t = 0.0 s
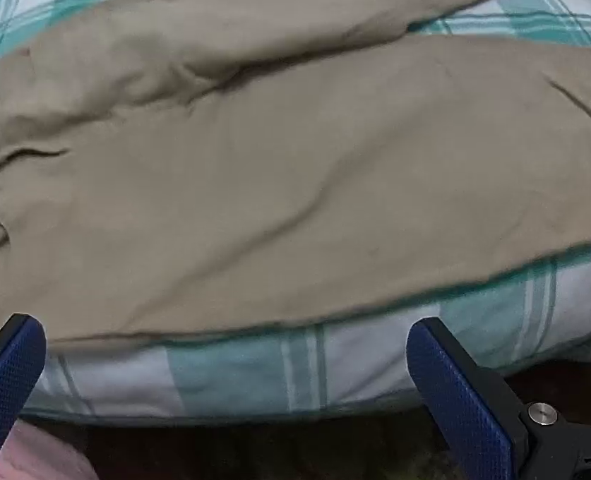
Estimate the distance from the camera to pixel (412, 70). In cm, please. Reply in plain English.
The distance from the camera to pixel (412, 70) is 34.1 cm.
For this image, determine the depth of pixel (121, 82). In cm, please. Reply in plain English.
The scene depth at pixel (121, 82) is 34.0 cm.
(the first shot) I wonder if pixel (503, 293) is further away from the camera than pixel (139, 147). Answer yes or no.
no
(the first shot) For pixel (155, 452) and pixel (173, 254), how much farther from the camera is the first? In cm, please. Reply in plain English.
How much farther pixel (155, 452) is than pixel (173, 254) from the camera: 38.4 cm.
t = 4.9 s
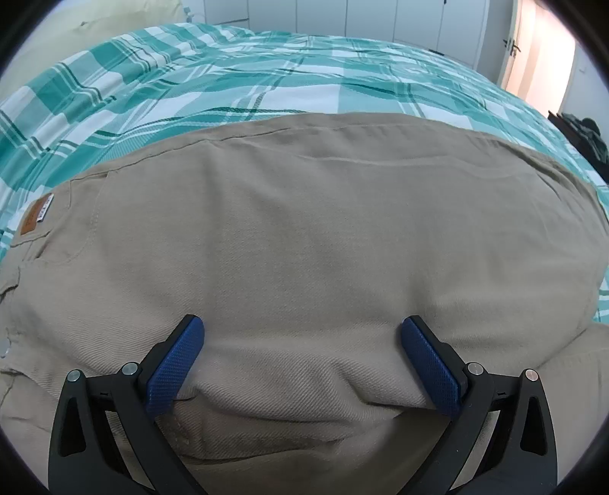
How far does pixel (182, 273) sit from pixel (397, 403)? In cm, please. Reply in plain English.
The estimated distance from pixel (182, 273) to pixel (397, 403) is 10.6 cm.
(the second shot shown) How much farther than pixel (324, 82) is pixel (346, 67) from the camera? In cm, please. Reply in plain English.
Relative to pixel (324, 82), pixel (346, 67) is further back by 7.3 cm.
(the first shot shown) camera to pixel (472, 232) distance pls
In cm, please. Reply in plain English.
Pixel (472, 232) lies at roughly 26.7 cm from the camera.
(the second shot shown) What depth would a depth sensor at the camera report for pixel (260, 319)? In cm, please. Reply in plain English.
Relative to the camera, pixel (260, 319) sits at a depth of 8.9 cm.
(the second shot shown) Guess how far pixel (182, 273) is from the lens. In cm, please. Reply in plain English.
The camera is separated from pixel (182, 273) by 9.8 cm.
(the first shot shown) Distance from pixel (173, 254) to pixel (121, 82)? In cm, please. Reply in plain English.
Straight-line distance, pixel (121, 82) to pixel (173, 254): 17.5 cm.
